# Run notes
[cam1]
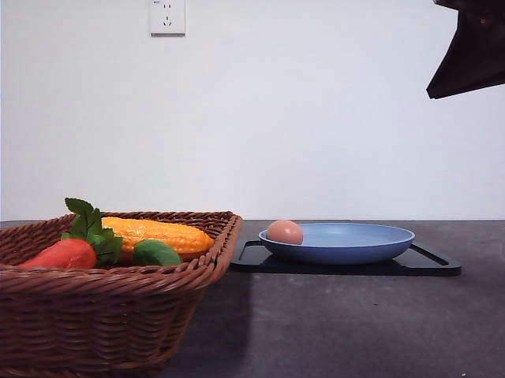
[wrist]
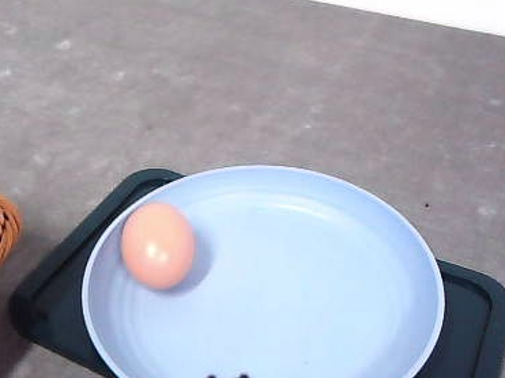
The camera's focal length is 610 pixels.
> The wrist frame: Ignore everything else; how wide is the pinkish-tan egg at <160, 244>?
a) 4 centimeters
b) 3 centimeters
a)
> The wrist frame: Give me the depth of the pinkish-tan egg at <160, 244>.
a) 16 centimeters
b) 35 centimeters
b)
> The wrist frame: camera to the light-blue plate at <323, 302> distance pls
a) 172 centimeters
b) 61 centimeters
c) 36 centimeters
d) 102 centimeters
c)
